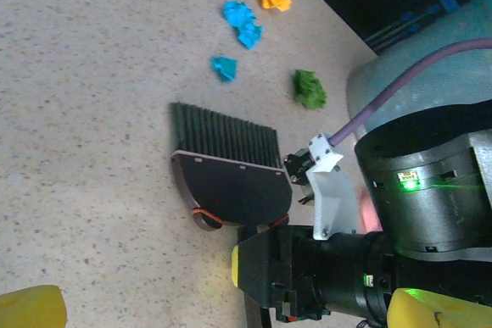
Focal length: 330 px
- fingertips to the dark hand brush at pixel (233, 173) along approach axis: 22.3 cm
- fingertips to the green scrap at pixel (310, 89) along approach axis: 37.8 cm
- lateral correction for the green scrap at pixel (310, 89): 10.9 cm to the right
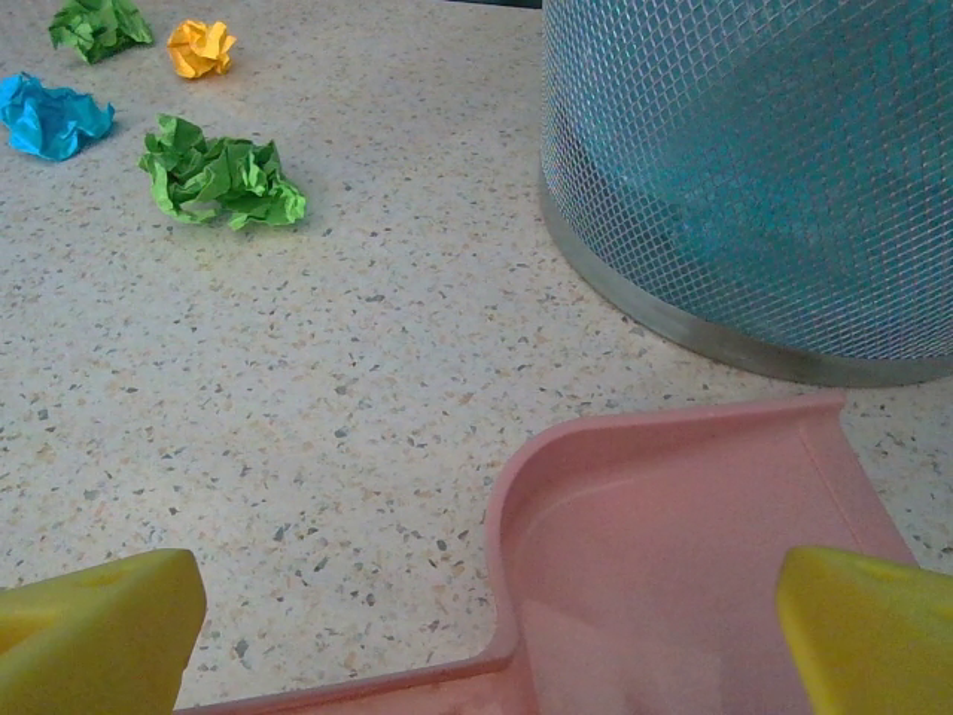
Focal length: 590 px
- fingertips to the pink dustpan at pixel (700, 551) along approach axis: 6.0 cm
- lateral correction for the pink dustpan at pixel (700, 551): 6.3 cm to the right
